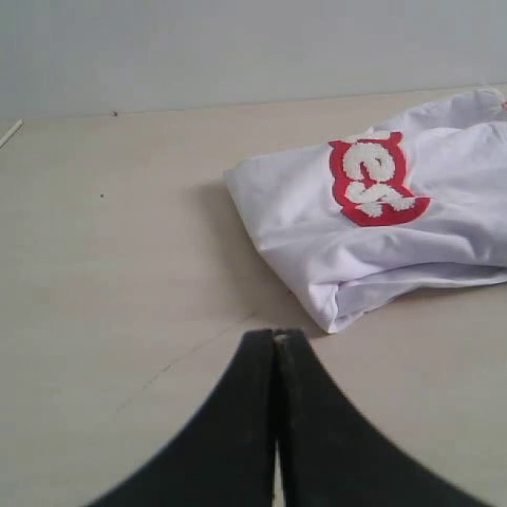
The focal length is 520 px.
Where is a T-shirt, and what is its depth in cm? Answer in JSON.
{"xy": [453, 194], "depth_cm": 43.1}
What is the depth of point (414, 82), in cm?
66.7
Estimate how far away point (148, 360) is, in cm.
34.0
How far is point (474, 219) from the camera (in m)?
0.372
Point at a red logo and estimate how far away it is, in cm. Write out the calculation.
Pixel: (369, 169)
Endpoints: (333, 189), (405, 174)
Size in the image = sqrt((405 - 333)^2 + (189 - 174)^2) = 74 px
True size ≈ 6.8 cm
Depth = focal length * true size / size in the image = 520 * 6.8 / 74 = 47.8 cm
